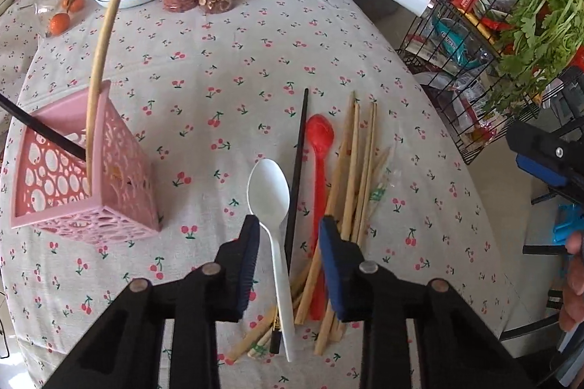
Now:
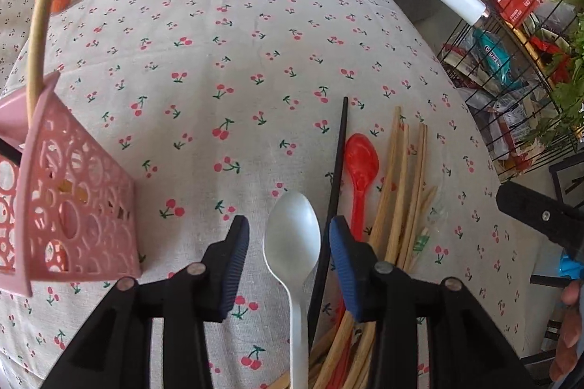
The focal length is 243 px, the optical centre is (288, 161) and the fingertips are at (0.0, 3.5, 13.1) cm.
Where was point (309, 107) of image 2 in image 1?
[279, 98]
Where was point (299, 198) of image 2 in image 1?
[272, 165]
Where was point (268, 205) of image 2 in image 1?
[252, 170]
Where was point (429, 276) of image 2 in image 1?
[390, 223]
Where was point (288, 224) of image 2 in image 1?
[267, 181]
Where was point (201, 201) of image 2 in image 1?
[203, 171]
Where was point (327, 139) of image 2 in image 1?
[295, 120]
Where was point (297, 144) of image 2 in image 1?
[271, 126]
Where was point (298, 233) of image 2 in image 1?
[274, 187]
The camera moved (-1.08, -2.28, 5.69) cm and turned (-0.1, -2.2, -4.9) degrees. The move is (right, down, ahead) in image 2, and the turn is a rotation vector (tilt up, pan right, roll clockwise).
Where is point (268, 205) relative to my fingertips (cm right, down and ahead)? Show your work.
Same point in image 1: (252, 170)
Lens distortion: small
Corrected for the turn = (252, 170) rotated by (0.1, 2.2, 4.9) degrees = (261, 167)
Parallax in y = 167 - 205 = -38 px
Pixels from centre = 167 - 161 = 6 px
Depth = (focal length * move down - pixels from centre * move ahead) / parallax = (243 * (-2.28) - 6 * 5.69) / (-38) = (-554.04 - 34.14) / (-38) = -588.18 / (-38) = 15.5 cm
Right of the camera = (x - centre x) * depth / focal length = (268 - 288) * 15.5 / 243 = -1.3 cm
Down from the camera = (y - centre y) * depth / focal length = (205 - 161) * 15.5 / 243 = 2.8 cm
From the fingertips = (right, down, depth) - fingertips = (-1.3, 2.8, 15.5) - (0.0, 3.5, 13.1) = (-1.3, -0.7, 2.4) cm
Would the fingertips close on that exact spot? no
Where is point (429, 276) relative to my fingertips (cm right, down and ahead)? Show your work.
Same point in image 1: (390, 223)
Lens distortion: too large to triangulate
Estimated depth ~ 14.5 cm
Right of the camera ~ 10.6 cm
Down from the camera ~ 8.6 cm
From the fingertips = (right, down, depth) - fingertips = (10.6, 8.6, 14.5) - (0.0, 3.5, 13.1) = (10.6, 5.1, 1.4) cm
Would the fingertips close on that exact spot? no
